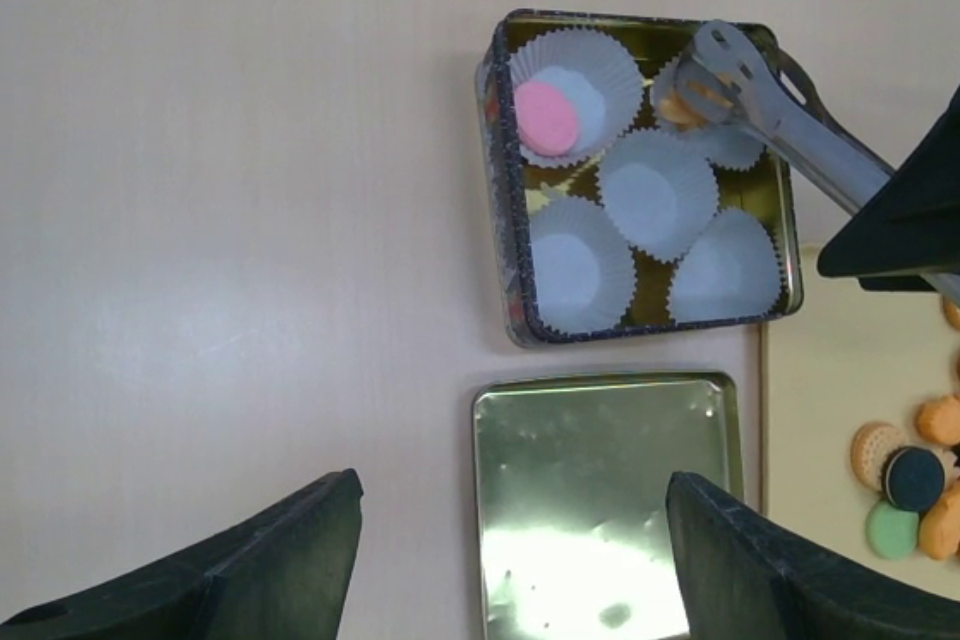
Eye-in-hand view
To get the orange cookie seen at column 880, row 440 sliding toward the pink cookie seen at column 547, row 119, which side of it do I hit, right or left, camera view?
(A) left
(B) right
(B) right
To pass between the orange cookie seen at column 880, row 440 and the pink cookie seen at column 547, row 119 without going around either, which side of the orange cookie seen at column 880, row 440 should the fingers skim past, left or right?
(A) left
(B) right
(A) left
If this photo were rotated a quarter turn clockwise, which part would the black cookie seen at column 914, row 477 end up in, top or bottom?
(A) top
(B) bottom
(B) bottom
